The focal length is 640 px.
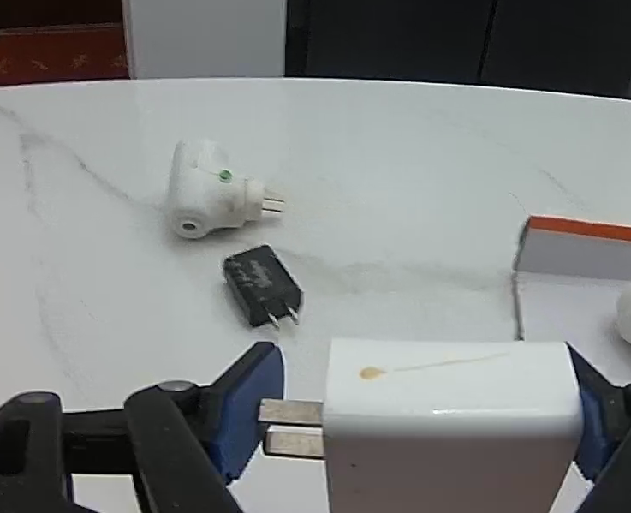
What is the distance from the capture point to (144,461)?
0.272ft

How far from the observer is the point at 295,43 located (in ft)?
4.56

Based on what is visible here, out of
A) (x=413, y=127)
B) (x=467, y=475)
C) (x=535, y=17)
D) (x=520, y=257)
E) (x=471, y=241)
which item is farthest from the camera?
(x=535, y=17)

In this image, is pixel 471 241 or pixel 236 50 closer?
pixel 471 241

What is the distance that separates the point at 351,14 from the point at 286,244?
3.303 ft

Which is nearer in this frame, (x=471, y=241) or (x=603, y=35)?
(x=471, y=241)

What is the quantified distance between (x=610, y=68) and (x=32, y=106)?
1340 mm

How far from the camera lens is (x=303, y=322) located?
39.4 centimetres

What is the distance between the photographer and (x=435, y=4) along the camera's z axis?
4.236 feet

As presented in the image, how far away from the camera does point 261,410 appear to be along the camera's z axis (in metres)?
0.12

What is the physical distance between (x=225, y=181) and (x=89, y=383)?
0.16 metres

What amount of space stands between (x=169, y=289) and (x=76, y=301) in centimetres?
6.3

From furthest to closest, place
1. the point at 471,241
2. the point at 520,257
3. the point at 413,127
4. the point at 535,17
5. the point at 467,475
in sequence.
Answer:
the point at 535,17 > the point at 413,127 > the point at 471,241 > the point at 520,257 > the point at 467,475

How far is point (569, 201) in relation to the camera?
19.20 inches

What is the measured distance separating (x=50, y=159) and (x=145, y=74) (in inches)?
36.98

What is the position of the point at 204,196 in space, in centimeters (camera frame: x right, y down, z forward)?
(-7.3, -3.8, 41.4)

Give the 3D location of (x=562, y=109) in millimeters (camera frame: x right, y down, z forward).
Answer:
(244, -146, 594)

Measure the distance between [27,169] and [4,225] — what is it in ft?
0.23

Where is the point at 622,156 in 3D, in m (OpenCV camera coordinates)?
(0.281, -0.091, 0.539)

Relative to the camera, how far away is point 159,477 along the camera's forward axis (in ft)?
0.26

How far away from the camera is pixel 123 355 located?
0.37 meters

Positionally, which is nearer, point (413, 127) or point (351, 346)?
point (351, 346)

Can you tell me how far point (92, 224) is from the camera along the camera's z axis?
44.9 centimetres
